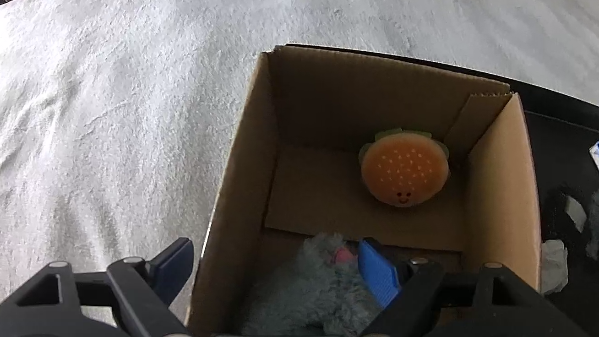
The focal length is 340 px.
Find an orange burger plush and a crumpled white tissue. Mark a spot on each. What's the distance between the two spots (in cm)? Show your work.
Orange burger plush: pixel (404, 171), depth ≈ 18.7 cm
Crumpled white tissue: pixel (556, 264), depth ≈ 16.4 cm
Offset in the image plane ≈ 13.0 cm
Depth offset = 18.7 - 16.4 = 2.3 cm
Straight-line distance = sqrt(offset in the image plane^2 + depth offset^2) = sqrt(13.0^2 + 2.3^2) = 13.2 cm
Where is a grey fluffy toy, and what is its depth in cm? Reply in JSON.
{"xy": [318, 291], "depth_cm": 13.7}
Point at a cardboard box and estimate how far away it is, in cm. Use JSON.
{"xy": [505, 172], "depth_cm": 15.0}
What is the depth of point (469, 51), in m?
0.30
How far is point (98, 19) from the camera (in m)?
0.40
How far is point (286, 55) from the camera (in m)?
0.17
